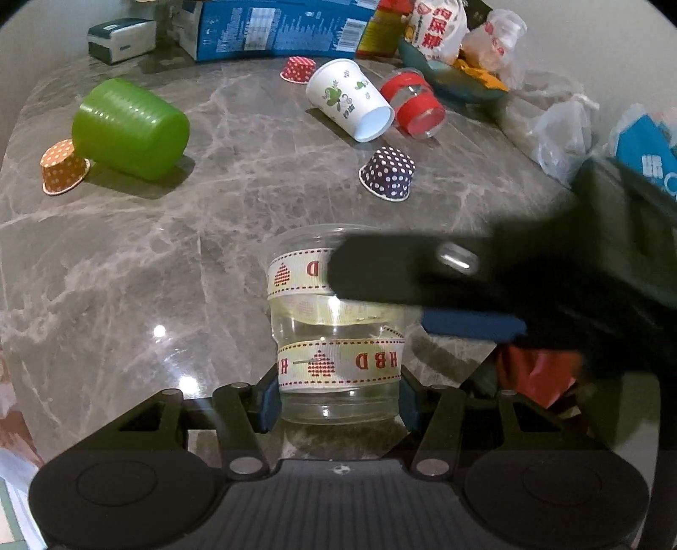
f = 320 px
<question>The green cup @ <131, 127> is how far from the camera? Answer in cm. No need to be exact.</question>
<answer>Relative to the camera, the green cup @ <131, 127> sits at a depth of 15 cm.</answer>
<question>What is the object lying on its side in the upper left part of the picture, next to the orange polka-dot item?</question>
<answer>It is a green cup.</answer>
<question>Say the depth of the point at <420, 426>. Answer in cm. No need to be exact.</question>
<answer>The distance from the camera to the point at <420, 426> comes out to 10 cm.</answer>
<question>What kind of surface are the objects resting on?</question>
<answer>They are on a grey, marble-patterned tabletop.</answer>
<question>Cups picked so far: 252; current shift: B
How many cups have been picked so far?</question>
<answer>252 cups</answer>
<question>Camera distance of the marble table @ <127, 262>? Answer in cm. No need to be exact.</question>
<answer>The camera is separated from the marble table @ <127, 262> by 16 cm.</answer>
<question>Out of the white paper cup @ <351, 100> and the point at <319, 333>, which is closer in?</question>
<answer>Comparing the white paper cup @ <351, 100> and the point at <319, 333>, the smaller distance from the camera belongs to the point at <319, 333>.</answer>
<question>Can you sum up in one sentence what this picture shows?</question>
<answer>A black gripper is around a clear cup wrapped in printed ribbon, with other cups, small polka-dot baking cups, boxes and bags further back.</answer>
